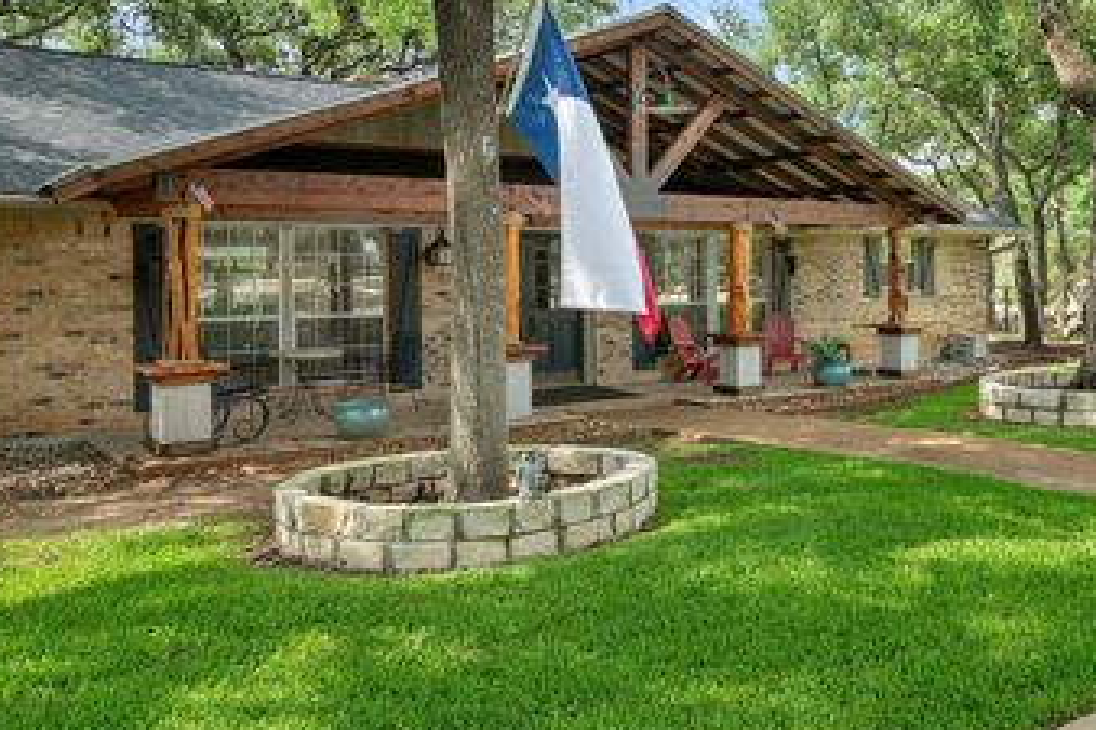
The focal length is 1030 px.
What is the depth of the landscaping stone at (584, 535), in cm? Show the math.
Edge pixels: (562, 539), (612, 529)
Physical size ≈ 29.2 cm
Size in the image = √((612 − 562)² + (539 − 529)²) = 51 px
Distance = focal length × physical size / size in the image = 1030 × 29.2 / 51 = 589.7 cm
